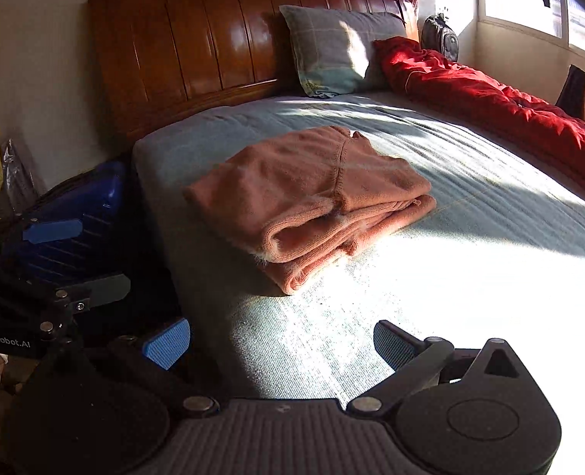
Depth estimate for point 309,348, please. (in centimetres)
22.7
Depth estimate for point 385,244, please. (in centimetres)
31.6
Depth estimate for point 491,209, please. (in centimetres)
36.4
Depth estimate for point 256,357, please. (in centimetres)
23.0
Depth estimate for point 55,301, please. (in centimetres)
10.7
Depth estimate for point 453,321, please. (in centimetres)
23.1
